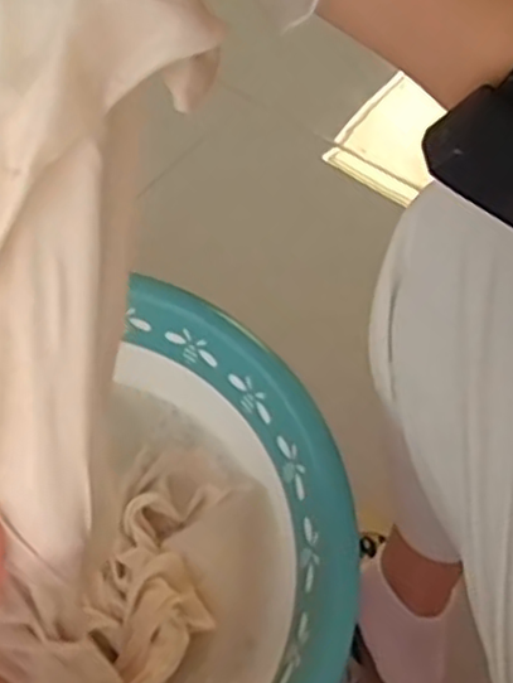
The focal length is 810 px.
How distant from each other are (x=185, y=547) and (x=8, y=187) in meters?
0.338

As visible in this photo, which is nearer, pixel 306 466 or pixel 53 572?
pixel 53 572

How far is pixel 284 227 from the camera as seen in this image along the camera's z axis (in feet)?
3.509

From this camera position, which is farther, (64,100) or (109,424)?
(109,424)

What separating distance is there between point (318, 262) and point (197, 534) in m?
0.584

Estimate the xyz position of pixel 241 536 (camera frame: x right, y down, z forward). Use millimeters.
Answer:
(-11, 130, 567)

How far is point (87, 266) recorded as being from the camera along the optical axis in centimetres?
30.6

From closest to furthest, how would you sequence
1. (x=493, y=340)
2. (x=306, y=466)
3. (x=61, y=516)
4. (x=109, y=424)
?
(x=61, y=516), (x=493, y=340), (x=306, y=466), (x=109, y=424)

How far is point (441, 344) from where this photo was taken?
0.515 metres

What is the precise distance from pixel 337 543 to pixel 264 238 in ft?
2.033

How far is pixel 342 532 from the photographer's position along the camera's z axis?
0.521m

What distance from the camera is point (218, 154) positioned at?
1033mm

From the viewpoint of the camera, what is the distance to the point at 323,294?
109.9 cm

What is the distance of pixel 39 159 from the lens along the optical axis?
0.276 m

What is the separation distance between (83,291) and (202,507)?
312 millimetres

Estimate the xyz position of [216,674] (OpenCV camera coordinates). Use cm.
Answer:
(-2.6, 20.6, 53.7)

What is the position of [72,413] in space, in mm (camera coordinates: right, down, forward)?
(-74, 28, 326)

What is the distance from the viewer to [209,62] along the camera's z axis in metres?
0.298

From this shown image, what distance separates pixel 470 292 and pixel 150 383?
26.2 cm

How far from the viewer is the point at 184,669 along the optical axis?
53.3cm

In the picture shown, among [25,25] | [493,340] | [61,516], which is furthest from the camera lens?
[493,340]

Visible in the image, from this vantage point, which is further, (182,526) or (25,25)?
(182,526)
